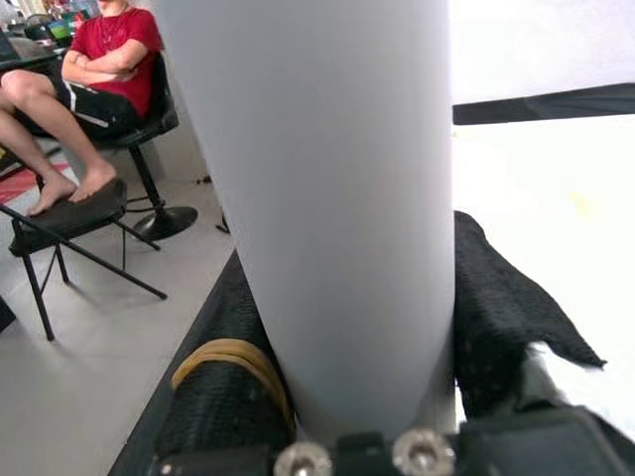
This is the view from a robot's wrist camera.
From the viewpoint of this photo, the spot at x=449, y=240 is 60 millimetres away.
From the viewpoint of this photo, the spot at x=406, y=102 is 59 millimetres away.
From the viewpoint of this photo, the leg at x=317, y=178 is 59 millimetres away.
